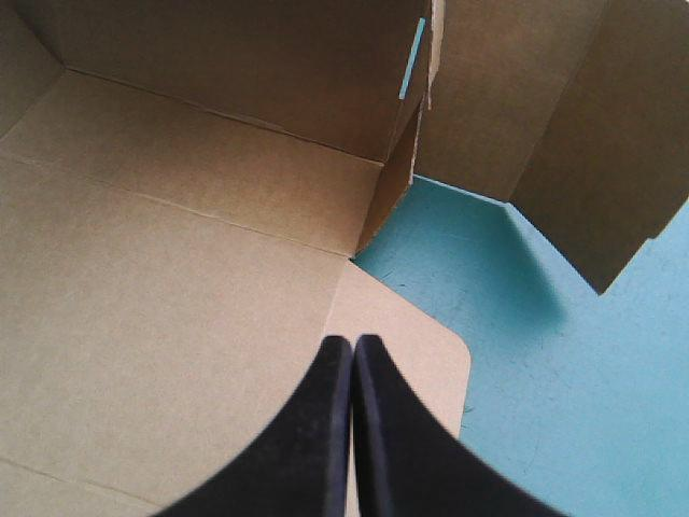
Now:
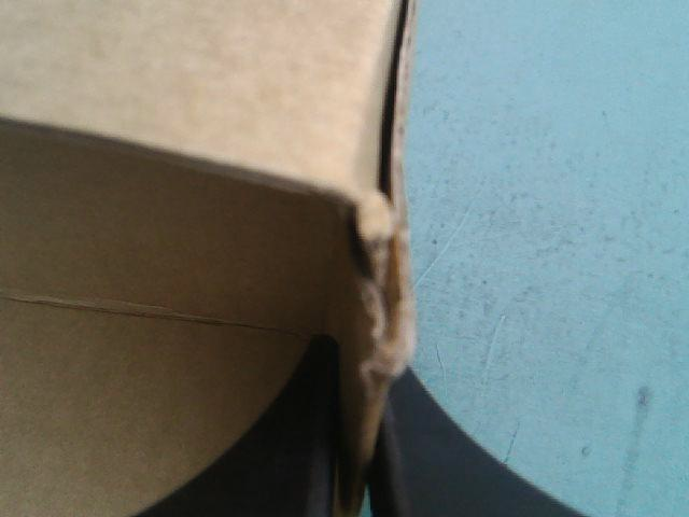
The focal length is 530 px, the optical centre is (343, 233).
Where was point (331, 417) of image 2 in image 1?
on the gripper
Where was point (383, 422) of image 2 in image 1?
on the gripper
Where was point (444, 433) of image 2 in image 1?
on the gripper
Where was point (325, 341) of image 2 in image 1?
on the gripper
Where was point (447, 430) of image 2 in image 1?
on the gripper
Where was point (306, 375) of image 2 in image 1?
on the gripper
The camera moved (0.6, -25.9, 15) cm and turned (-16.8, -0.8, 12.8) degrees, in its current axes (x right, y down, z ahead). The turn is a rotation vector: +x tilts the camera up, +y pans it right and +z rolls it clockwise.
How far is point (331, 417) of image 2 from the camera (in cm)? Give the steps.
Match in image 1: it moves with the camera, so can't triangulate
Depth by eye ≈ 8.7 cm
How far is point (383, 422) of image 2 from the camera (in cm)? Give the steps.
Match in image 1: it moves with the camera, so can't triangulate
Depth by eye ≈ 8.3 cm
